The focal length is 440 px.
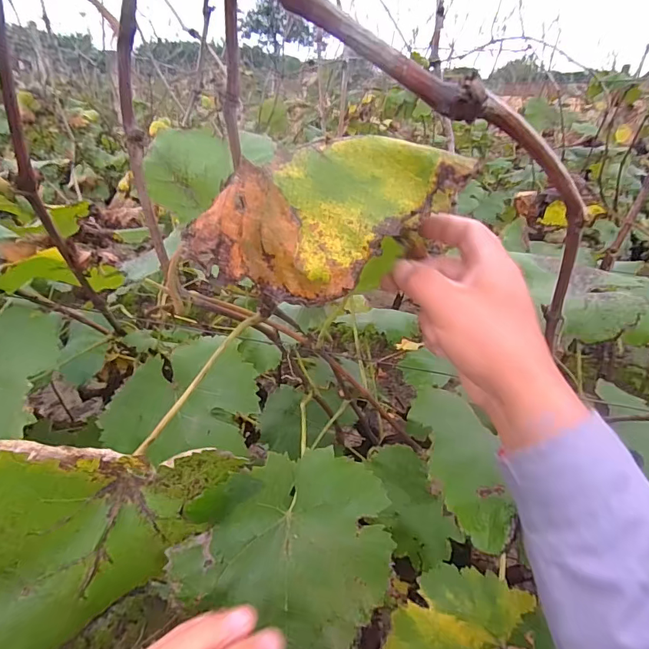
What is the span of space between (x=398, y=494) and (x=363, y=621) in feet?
0.713

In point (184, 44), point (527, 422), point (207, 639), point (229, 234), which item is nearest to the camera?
point (207, 639)

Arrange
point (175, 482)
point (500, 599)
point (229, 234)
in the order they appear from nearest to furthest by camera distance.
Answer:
point (229, 234), point (175, 482), point (500, 599)

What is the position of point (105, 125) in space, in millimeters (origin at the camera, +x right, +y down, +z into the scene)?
(-1211, -1103, 2418)

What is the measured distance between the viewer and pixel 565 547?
253mm

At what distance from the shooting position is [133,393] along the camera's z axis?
0.597 metres

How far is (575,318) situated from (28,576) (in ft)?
1.733

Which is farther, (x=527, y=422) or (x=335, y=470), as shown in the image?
(x=335, y=470)

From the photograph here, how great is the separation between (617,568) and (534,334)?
0.134 metres

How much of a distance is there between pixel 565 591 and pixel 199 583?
0.915 ft

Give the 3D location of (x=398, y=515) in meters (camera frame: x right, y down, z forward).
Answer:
(0.096, 0.248, 0.569)

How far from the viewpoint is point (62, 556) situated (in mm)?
316

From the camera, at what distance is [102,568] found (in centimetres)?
32.9

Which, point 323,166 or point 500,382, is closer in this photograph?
point 500,382

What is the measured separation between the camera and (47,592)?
0.321m

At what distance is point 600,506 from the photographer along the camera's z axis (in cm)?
24.4

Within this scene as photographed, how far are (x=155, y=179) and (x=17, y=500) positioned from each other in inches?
13.26

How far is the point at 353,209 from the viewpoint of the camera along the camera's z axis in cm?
29.2

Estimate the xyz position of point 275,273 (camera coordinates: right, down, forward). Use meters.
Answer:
(-0.034, -0.035, 0.304)

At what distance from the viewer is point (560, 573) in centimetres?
25.7

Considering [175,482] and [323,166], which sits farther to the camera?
[175,482]

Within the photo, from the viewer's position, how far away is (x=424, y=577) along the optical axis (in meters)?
0.426

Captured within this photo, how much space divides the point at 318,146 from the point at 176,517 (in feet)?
1.006
